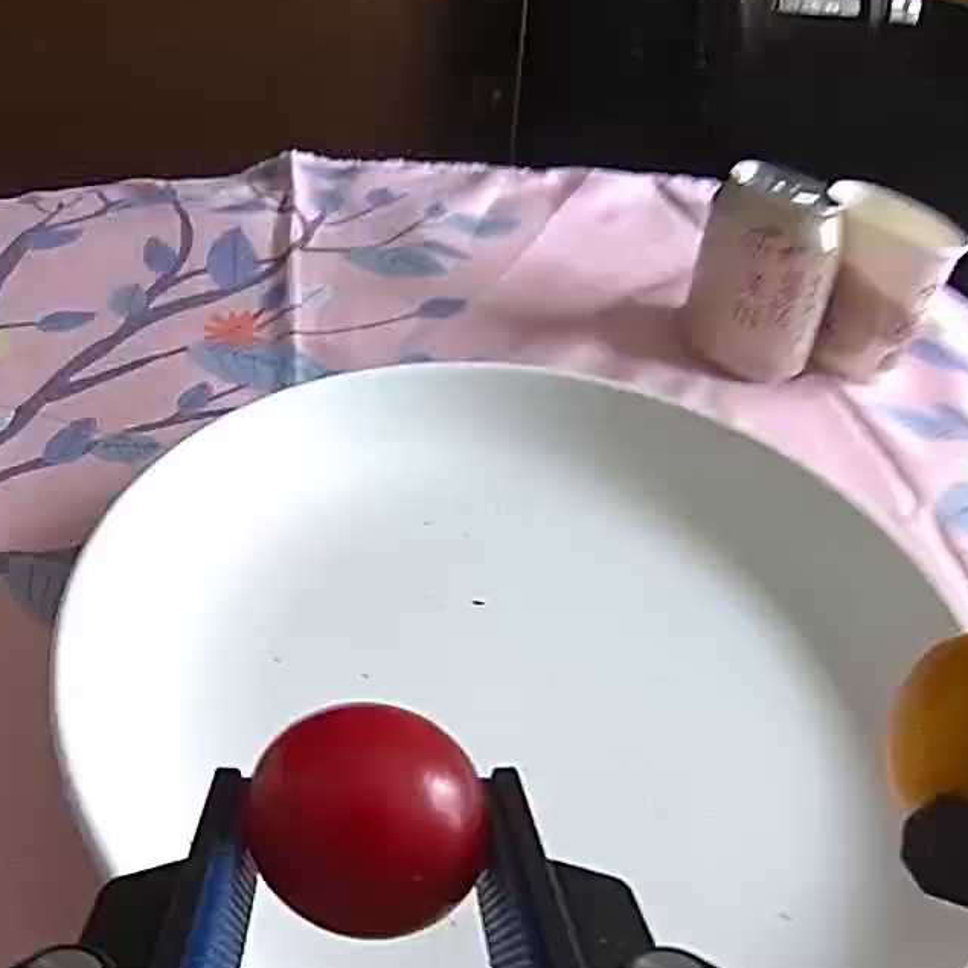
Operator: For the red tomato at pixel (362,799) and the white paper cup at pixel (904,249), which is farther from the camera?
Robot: The white paper cup is farther.
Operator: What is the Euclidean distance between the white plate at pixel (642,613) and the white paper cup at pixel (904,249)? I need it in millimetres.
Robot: 238 mm
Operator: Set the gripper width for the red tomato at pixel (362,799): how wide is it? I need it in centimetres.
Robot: Around 2.8 cm across.
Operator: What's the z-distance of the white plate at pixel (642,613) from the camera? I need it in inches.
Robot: Looks like 11.0 in.
